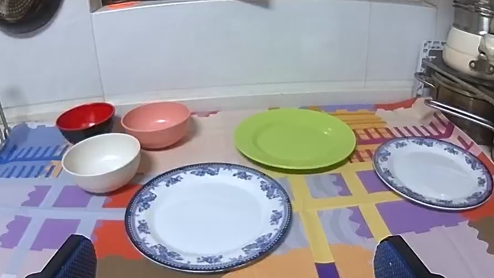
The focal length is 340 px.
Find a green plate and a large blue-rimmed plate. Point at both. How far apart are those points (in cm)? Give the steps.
Green plate: pixel (295, 139), depth ≈ 58.2 cm
Large blue-rimmed plate: pixel (209, 216), depth ≈ 41.9 cm
Gap in the image plane ≈ 16.7 cm
Depth gap = 58.2 - 41.9 = 16.3 cm
Total distance = √(gap in the image plane² + depth gap²) = √(16.7² + 16.3²) = 23.3 cm
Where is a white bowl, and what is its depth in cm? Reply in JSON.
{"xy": [101, 161], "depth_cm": 51.1}
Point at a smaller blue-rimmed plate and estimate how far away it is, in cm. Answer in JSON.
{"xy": [433, 172], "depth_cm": 47.2}
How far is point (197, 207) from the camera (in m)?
0.43
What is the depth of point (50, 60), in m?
0.62
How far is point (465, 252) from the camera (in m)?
0.32
